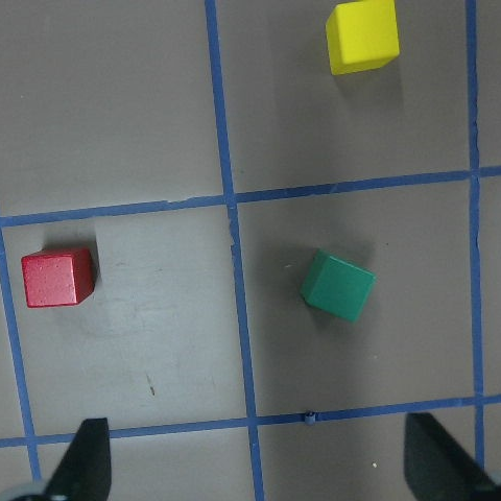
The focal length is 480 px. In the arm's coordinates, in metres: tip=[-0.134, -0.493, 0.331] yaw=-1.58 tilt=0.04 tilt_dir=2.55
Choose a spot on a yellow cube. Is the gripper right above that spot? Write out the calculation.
Yellow cube: at (362, 31)
Spot straight below the gripper: (235, 262)
Offset right in the image ≈ 0.109 m
Offset up in the image ≈ 0.207 m
Image right, in the arm's axes = (cos(yaw), sin(yaw)) = (cos(-1.58), sin(-1.58)) = (-0.009, -1.000)
Image up, in the arm's axes = (-sin(yaw), cos(yaw)) = (1.000, -0.009)
Move = offset right × image right + offset up × image up = 0.109 × (-0.009, -1.000) + 0.207 × (1.000, -0.009) = (0.206, -0.111) m
Target = tip + move = (-0.134, -0.493) + (0.206, -0.111) = (0.072, -0.604) m
Distance to move = √(0.206² + (-0.111)²) = 0.234 m
Lined up (within 0.02 m)? 0.234 ≥ 0.02, so no
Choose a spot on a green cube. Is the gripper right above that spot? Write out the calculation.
Green cube: at (336, 287)
Spot straight below the gripper: (235, 262)
Offset right in the image ≈ 0.091 m
Offset up in the image ≈ -0.016 m
Image right, in the arm's axes = (cos(yaw), sin(yaw)) = (cos(-1.58), sin(-1.58)) = (-0.009, -1.000)
Image up, in the arm's axes = (-sin(yaw), cos(yaw)) = (1.000, -0.009)
Move = offset right × image right + offset up × image up = 0.091 × (-0.009, -1.000) + (-0.016) × (1.000, -0.009) = (-0.017, -0.091) m
Target = tip + move = (-0.134, -0.493) + (-0.017, -0.091) = (-0.151, -0.584) m
Distance to move = √((-0.017)² + (-0.091)²) = 0.093 m
Lined up (within 0.02 m)? 0.093 ≥ 0.02, so no
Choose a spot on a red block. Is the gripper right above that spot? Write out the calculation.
Red block: at (58, 279)
Spot straight below the gripper: (235, 262)
Offset right in the image ≈ -0.164 m
Offset up in the image ≈ -0.007 m
Image right, in the arm's axes = (cos(yaw), sin(yaw)) = (cos(-1.58), sin(-1.58)) = (-0.009, -1.000)
Image up, in the arm's axes = (-sin(yaw), cos(yaw)) = (1.000, -0.009)
Move = offset right × image right + offset up × image up = -0.164 × (-0.009, -1.000) + (-0.007) × (1.000, -0.009) = (-0.006, 0.164) m
Target = tip + move = (-0.134, -0.493) + (-0.006, 0.164) = (-0.140, -0.329) m
Distance to move = √((-0.006)² + 0.164²) = 0.164 m
Lined up (within 0.02 m)? 0.164 ≥ 0.02, so no
